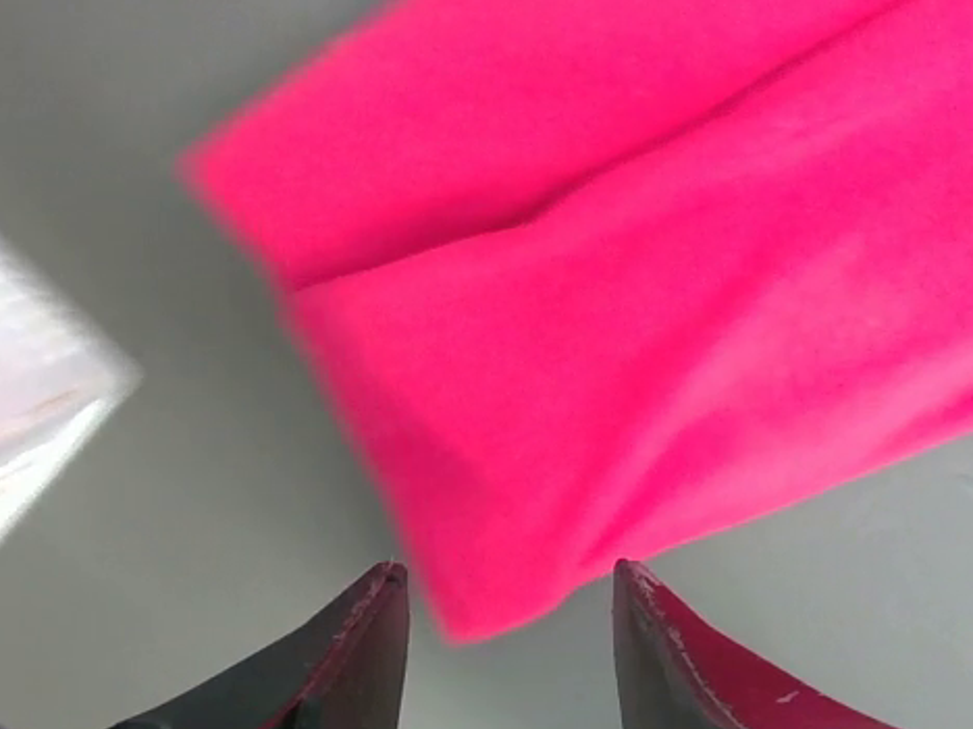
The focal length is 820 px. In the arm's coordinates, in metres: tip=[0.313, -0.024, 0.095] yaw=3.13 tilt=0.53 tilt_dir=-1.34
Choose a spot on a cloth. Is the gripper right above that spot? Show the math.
Cloth: pixel (641, 260)
Spot straight below the gripper: (549, 448)
Offset right in the picture ~ 0.022 m
Offset up in the picture ~ 0.049 m
Picture right, in the arm's axes = (cos(yaw), sin(yaw)) = (cos(3.13), sin(3.13)) = (-1.000, 0.012)
Picture up, in the arm's axes = (-sin(yaw), cos(yaw)) = (-0.012, -1.000)
Move = offset right * picture right + offset up * picture up = 0.022 * (-1.000, 0.012) + 0.049 * (-0.012, -1.000) = (-0.023, -0.049) m
New position = tip + move = (0.313, -0.024) + (-0.023, -0.049) = (0.290, -0.073) m
Length of the move = sqrt((-0.023)**2 + (-0.049)**2) = 0.054 m
Lined up (within 0.02 m)? 0.054 >= 0.02, so no
